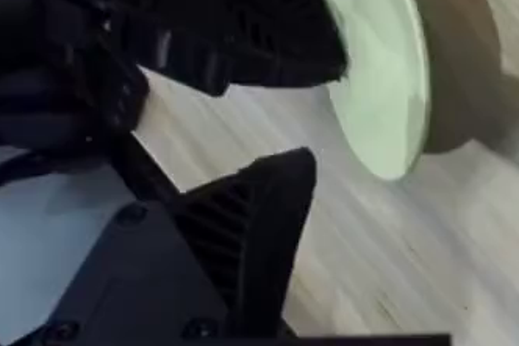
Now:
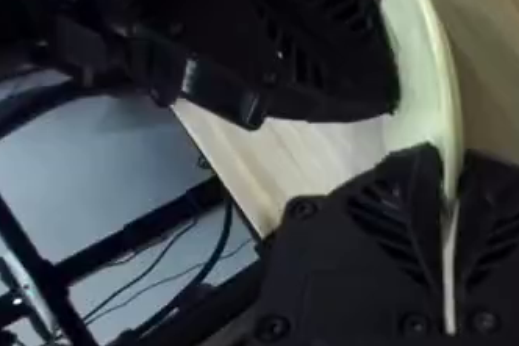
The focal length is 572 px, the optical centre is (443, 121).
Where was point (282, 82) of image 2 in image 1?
[240, 45]
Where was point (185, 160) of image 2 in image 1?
hidden
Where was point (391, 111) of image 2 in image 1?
[339, 79]
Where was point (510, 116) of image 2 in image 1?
[435, 72]
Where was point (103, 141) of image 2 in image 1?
[54, 221]
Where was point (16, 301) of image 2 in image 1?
out of view
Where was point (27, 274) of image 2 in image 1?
out of view
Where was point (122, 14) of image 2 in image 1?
out of view
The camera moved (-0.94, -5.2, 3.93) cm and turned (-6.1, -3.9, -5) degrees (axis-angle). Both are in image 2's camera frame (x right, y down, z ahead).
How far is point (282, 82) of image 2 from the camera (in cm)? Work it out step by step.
Match in image 1: (240, 45)
Lens distortion: small
Without the rotation = (240, 45) rotated by (6.1, 3.9, 5) degrees = (289, -32)
Parallax in y = -32 − 82 = -114 px
Pixels from centre = -32 − 121 = -153 px
Depth = (focal length × move down − pixels from centre × move ahead) ÷ parallax = (572 × (-5.2) − (-153) × 3.93) ÷ (-114) = (-2974.4 − (-601.29)) ÷ (-114) = -2373.11 ÷ (-114) = 20.8 cm
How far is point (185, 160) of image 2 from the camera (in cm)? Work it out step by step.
Match in image 1: hidden, so can't triangulate
Estimated depth ≈ 211.5 cm
